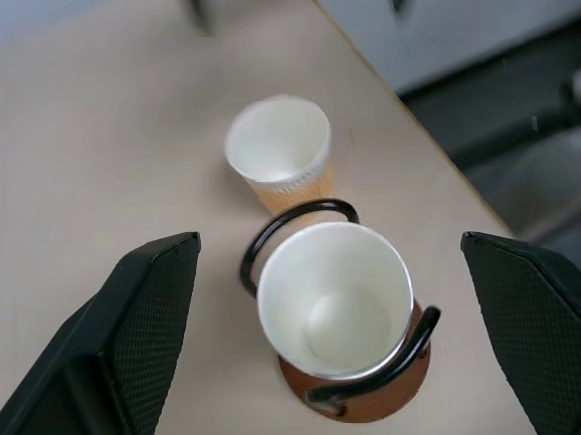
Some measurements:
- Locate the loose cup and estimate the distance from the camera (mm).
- column 278, row 155, 323 millimetres
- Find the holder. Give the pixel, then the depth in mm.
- column 386, row 374, 167 millimetres
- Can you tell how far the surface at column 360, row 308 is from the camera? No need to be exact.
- Approximately 262 millimetres
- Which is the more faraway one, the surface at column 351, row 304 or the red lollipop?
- This photo doesn't show any red lollipop.
